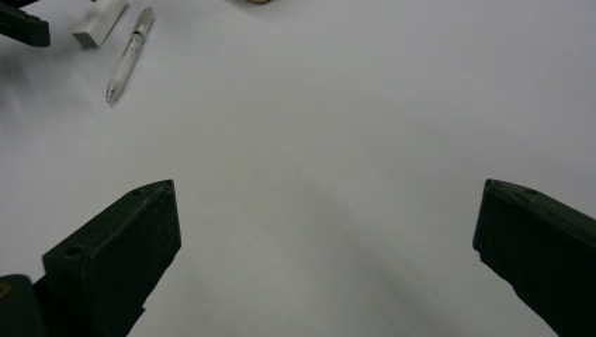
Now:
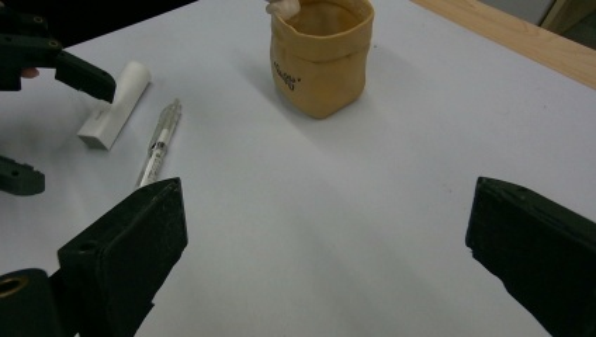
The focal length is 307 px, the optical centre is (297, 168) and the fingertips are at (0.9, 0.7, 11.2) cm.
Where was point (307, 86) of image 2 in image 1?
out of view
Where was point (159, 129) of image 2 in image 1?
[137, 25]
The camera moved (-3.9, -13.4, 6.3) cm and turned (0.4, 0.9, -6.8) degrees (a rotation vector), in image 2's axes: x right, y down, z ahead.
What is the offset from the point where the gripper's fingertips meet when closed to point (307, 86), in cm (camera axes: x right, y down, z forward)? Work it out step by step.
Match in image 1: out of view, so can't triangulate
Depth ≈ 23.3 cm
Right of the camera = (x - centre x) × depth / focal length = (307 - 297) × 23.3 / 307 = 0.8 cm
Down from the camera = (y - centre y) × depth / focal length = (86 - 168) × 23.3 / 307 = -6.2 cm
From the fingertips = (right, down, depth) - fingertips = (0.8, -6.2, 23.3) - (0.9, 0.7, 11.2) = (-0.1, -6.9, 12.1) cm
Between the fingers? no
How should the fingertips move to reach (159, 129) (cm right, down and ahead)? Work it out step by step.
Match in image 1: (137, 25)
Lens distortion: small
Corrected for the turn = (137, 25) rotated by (-0.4, -0.9, 6.8) degrees = (149, 8)
Parallax in y = 8 - 129 = -121 px
Pixels from centre = 8 - 168 = -160 px
Depth = (focal length × move down - pixels from centre × move ahead) / parallax = (307 × (-13.4) - (-160) × 6.3) / (-121) = (-4113.8 - (-1008)) / (-121) = -3105.8 / (-121) = 25.7 cm
Right of the camera = (x - centre x) × depth / focal length = (159 - 297) × 25.7 / 307 = -11.6 cm
Down from the camera = (y - centre y) × depth / focal length = (129 - 168) × 25.7 / 307 = -3.3 cm
From the fingertips = (right, down, depth) - fingertips = (-11.6, -3.3, 25.7) - (0.9, 0.7, 11.2) = (-12.5, -4.0, 14.5) cm
Between the fingers? no
